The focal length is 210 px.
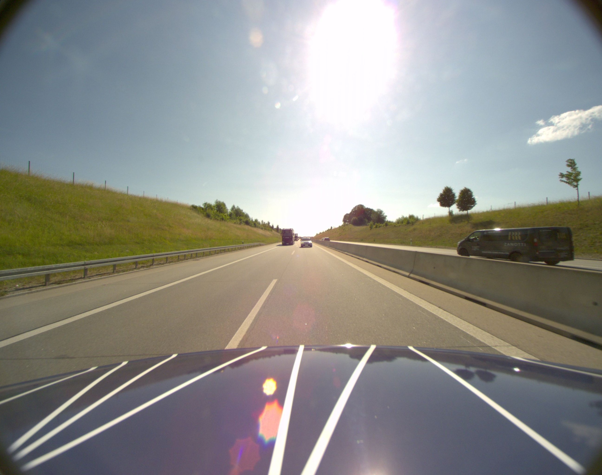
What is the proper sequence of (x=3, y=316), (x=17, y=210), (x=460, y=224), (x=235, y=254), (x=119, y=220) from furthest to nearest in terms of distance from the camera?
(x=460, y=224) > (x=235, y=254) > (x=119, y=220) > (x=17, y=210) > (x=3, y=316)

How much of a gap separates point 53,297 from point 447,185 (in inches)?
2057

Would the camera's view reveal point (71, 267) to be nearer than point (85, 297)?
No

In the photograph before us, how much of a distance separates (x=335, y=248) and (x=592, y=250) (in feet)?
65.1

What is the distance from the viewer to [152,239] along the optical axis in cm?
1848

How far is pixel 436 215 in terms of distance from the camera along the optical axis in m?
49.0

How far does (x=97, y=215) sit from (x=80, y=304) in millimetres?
16369

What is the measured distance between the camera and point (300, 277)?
8.98 meters

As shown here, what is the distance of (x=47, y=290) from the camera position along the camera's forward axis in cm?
747

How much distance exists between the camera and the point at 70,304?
5.94m

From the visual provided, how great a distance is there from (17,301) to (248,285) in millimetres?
6794

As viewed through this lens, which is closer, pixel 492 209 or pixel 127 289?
pixel 127 289

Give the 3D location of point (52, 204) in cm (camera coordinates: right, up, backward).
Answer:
(-1713, 239, -1450)

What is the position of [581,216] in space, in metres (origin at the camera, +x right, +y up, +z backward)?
(24.78, 2.06, -18.73)

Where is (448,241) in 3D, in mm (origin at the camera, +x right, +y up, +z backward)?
(20323, -278, -29386)

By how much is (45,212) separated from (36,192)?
121 inches

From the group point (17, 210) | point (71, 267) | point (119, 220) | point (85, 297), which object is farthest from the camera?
point (119, 220)

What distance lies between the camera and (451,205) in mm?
41545

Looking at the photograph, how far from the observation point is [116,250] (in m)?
13.6

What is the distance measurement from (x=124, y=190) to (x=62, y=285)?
2738 cm

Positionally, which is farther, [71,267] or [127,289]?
[71,267]

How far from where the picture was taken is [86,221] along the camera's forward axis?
14.8 m

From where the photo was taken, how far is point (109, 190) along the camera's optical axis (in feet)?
82.0
